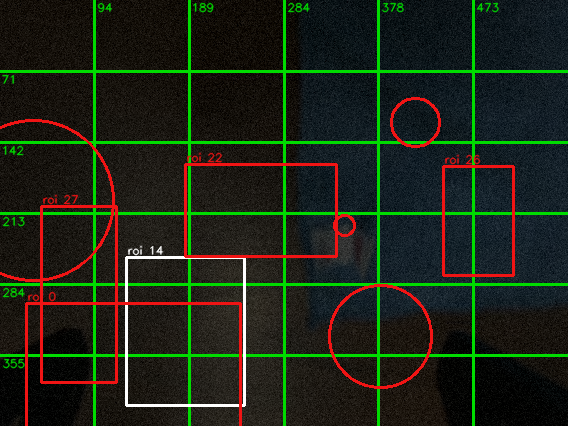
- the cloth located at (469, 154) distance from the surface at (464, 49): 48 mm.
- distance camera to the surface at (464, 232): 207 mm.
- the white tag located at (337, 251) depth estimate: 204 mm.
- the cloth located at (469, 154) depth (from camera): 191 mm.
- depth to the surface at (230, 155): 179 mm.
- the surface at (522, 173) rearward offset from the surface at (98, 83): 38 mm.
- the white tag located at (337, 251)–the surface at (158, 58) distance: 127 mm.
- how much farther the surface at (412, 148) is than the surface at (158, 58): 27 mm.
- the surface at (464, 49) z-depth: 173 mm.
